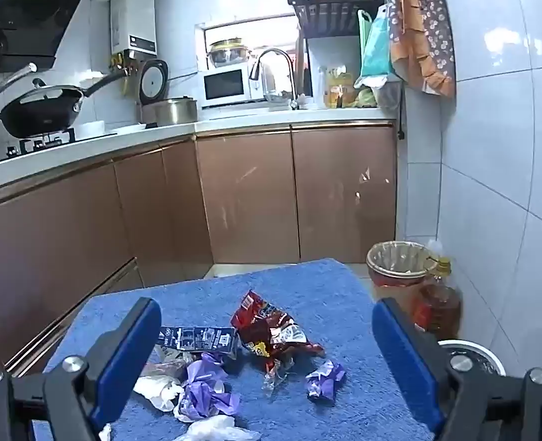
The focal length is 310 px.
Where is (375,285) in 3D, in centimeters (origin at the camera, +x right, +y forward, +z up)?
(37.3, 104.1, -23.3)

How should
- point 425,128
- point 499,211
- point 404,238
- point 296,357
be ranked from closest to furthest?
point 296,357, point 499,211, point 425,128, point 404,238

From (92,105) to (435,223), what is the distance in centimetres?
174.5

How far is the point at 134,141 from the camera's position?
2.950ft

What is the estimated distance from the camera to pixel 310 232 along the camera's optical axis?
1421mm

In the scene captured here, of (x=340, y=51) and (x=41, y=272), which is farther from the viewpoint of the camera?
(x=340, y=51)

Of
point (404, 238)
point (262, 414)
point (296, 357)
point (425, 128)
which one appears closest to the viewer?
point (262, 414)

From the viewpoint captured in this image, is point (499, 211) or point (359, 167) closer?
point (499, 211)

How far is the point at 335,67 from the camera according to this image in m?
1.626

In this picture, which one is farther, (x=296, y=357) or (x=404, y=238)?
(x=404, y=238)

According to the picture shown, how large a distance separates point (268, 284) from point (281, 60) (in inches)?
58.99

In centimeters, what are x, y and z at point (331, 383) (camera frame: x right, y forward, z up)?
(7.5, 33.4, -20.0)

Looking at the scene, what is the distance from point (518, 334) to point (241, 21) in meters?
2.066

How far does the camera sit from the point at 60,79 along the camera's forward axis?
3.579 ft

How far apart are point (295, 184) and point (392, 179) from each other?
1.426 feet

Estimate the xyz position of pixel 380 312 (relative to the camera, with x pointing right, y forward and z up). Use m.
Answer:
(0.041, 0.108, -0.035)

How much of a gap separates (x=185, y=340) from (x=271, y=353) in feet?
0.420

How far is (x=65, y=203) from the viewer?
2.053ft

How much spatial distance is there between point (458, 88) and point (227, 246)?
1.234 m

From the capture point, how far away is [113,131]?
1.317 metres

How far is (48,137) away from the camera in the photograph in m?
0.835

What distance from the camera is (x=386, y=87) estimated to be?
3.252 ft

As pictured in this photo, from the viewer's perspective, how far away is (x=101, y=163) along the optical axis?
0.758 meters
